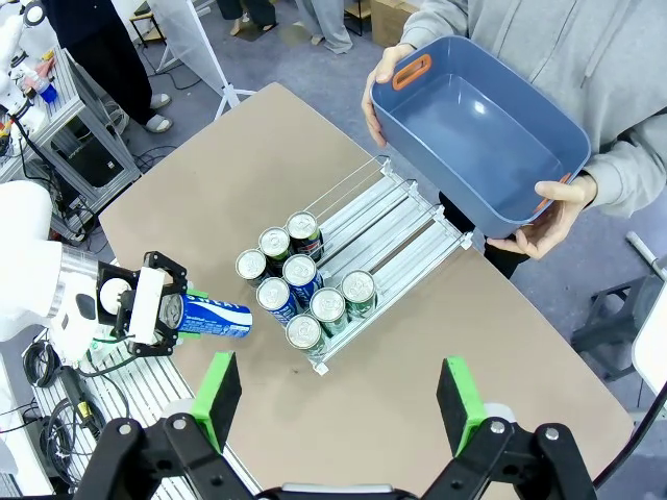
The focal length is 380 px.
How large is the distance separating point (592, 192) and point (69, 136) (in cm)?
244.2

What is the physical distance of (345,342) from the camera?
65.1 centimetres

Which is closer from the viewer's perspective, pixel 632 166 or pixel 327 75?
pixel 632 166

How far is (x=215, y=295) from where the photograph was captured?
72.3cm

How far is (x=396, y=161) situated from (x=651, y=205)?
5.126 feet

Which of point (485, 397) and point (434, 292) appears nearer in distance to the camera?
point (485, 397)

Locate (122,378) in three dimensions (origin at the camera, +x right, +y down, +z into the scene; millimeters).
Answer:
(-529, 304, 808)

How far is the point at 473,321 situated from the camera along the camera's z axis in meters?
0.65

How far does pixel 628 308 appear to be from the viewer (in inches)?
42.39

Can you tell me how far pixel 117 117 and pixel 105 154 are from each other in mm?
626

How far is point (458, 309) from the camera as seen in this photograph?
65.9cm

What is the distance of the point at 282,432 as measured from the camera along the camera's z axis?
0.61 metres

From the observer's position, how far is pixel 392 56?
1.606 ft

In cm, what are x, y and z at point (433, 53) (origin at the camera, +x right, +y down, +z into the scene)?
(15.8, -32.4, 51.9)

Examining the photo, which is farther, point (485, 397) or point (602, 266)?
point (602, 266)

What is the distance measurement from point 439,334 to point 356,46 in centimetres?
215.2

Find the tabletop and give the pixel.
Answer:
(438, 353)

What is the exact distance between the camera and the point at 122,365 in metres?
0.78
